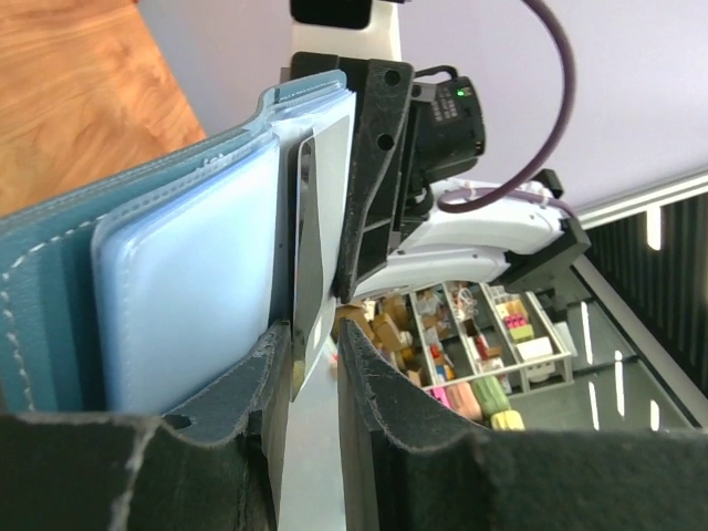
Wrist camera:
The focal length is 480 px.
The range from the camera to point (376, 172) is twenty-one centimetres.
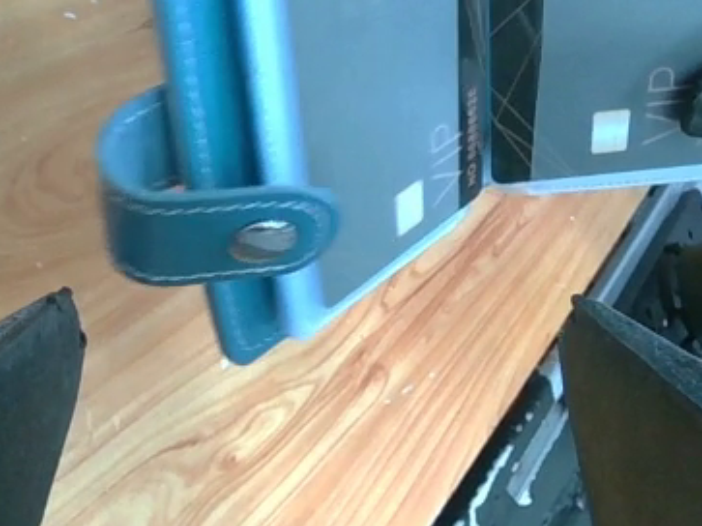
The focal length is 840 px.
The range from the camera to point (302, 190) is thirteen centimetres.
